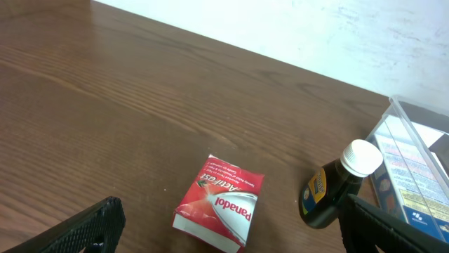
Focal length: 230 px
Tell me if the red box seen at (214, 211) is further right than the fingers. No
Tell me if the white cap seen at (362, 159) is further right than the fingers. Yes
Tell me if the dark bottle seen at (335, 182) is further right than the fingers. Yes
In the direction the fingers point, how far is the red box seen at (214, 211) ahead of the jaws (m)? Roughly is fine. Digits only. 0.09
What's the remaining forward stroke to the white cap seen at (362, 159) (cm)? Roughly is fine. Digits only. 10
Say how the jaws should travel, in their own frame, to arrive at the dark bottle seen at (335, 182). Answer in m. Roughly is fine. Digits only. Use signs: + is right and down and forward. (0.11, 0.08, 0.11)
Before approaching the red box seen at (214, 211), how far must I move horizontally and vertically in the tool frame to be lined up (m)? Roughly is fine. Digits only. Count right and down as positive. (-0.01, 0.10)
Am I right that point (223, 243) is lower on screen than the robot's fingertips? Yes
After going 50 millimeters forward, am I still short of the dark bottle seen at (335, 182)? Yes
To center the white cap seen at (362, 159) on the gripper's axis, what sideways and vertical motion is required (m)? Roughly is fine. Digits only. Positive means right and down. (0.12, 0.04)
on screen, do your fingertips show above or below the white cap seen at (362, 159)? Below
